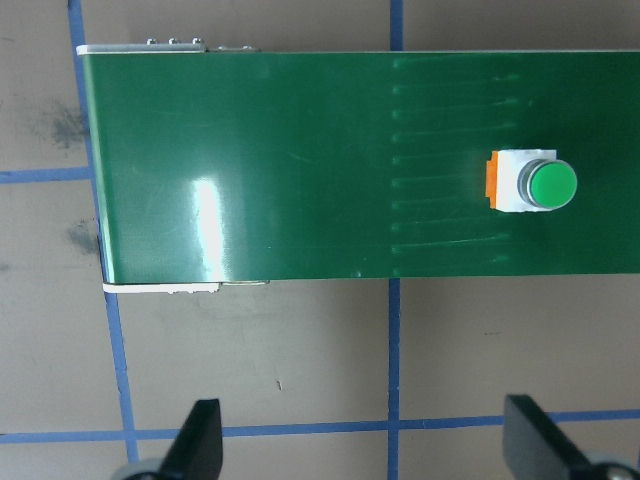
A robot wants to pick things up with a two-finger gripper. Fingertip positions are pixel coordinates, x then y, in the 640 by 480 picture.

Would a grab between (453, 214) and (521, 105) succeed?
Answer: No

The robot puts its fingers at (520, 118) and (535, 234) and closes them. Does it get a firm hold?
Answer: Yes

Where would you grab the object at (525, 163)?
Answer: [[523, 232], [530, 125]]

